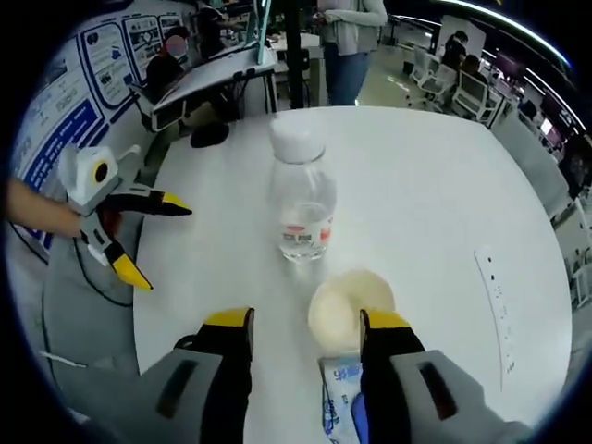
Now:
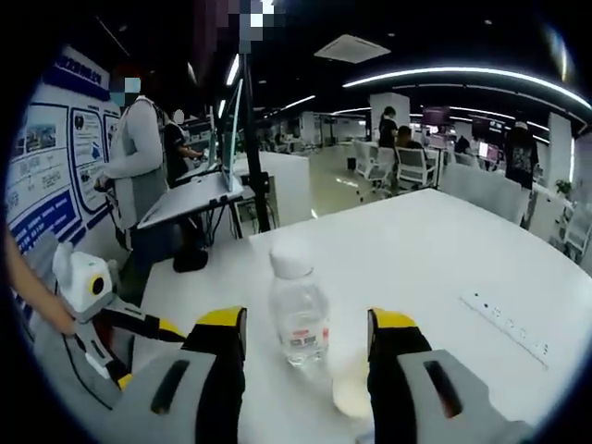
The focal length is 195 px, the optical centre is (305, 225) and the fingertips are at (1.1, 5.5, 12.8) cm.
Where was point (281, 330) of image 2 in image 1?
[277, 221]
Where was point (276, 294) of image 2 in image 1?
[275, 180]
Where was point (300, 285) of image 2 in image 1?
[305, 172]
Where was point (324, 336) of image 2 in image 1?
[322, 237]
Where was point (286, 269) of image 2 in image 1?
[287, 151]
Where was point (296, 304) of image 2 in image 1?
[295, 194]
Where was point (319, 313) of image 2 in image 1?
[325, 206]
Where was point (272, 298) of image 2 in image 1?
[271, 184]
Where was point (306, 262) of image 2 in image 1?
[314, 144]
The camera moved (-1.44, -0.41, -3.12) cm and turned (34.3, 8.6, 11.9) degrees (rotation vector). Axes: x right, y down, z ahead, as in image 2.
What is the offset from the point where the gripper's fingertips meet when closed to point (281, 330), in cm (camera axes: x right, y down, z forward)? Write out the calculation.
Match in image 1: (277, 221)
Lens distortion: too large to triangulate
Depth ≈ 15.7 cm
Right of the camera ≈ -2.1 cm
Down from the camera ≈ 9.5 cm
Offset = (right, down, depth) - fingertips = (-2.1, 9.5, 15.7) - (1.1, 5.5, 12.8) = (-3.2, 4.0, 2.9) cm
Would closing now pinch that exact spot? no
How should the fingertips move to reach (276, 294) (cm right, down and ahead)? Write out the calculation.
Match in image 1: (275, 180)
Lens distortion: small
Without the rotation = (275, 180) rotated by (-34.3, -8.6, -11.9) degrees = (244, 313)
Parallax in x = 244 - 276 = -32 px
Pixels from centre = 244 - 305 = -61 px
Depth = (focal length · move right - pixels from centre · move ahead) / parallax = (195 · (-1.44) - (-61) · (-3.12)) / (-32) = (-280.8 - 190.32) / (-32) = -471.12 / (-32) = 14.7 cm
Right of the camera ≈ -2.3 cm
Down from the camera ≈ 5.5 cm
Offset = (right, down, depth) - fingertips = (-2.3, 5.5, 14.7) - (1.1, 5.5, 12.8) = (-3.4, 0.0, 1.9) cm
Would closing now pinch that exact spot? no
